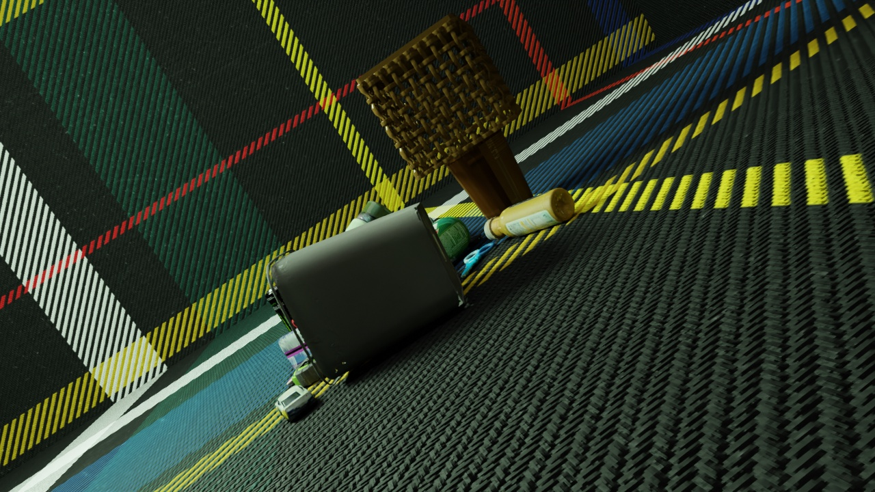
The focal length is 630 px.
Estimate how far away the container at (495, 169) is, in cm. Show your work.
Edges: (474, 147), (507, 207)
True size ~ 13.8 cm
Size in pixels = sqrt((507 - 474)**2 + (207 - 147)**2) = 68 px
Depth = focal length * true size / size in pixels = 630 * 13.8 / 68 = 127.9 cm
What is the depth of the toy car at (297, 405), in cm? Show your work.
Edges: (281, 415), (308, 390)
True size ~ 5.2 cm
Size in pixels = sqrt((308 - 281)**2 + (415 - 390)**2) = 37 px
Depth = focal length * true size / size in pixels = 630 * 5.2 / 37 = 88.5 cm
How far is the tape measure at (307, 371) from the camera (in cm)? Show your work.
Edges: (288, 383), (317, 368)
True size ~ 5.3 cm
Size in pixels = sqrt((317 - 288)**2 + (383 - 368)**2) = 33 px
Depth = focal length * true size / size in pixels = 630 * 5.3 / 33 = 101.2 cm
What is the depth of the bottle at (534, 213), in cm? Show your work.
Edges: (484, 231), (573, 200)
True size ~ 15.7 cm
Size in pixels = sqrt((573 - 484)**2 + (231 - 200)**2) = 94 px
Depth = focal length * true size / size in pixels = 630 * 15.7 / 94 = 105.2 cm
